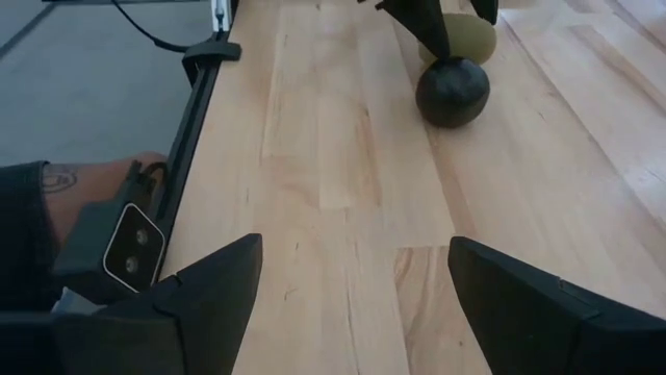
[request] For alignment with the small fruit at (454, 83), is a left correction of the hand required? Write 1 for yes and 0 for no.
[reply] 0
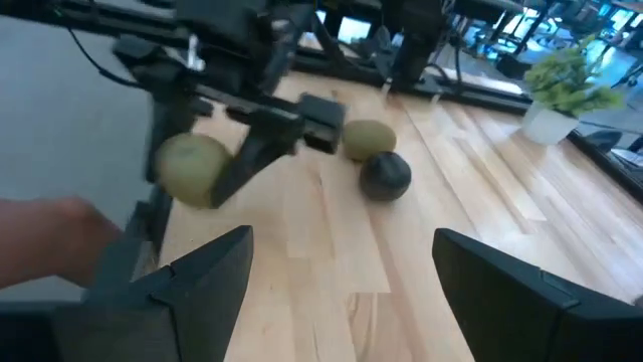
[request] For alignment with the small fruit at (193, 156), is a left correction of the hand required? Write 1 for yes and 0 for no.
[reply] 1
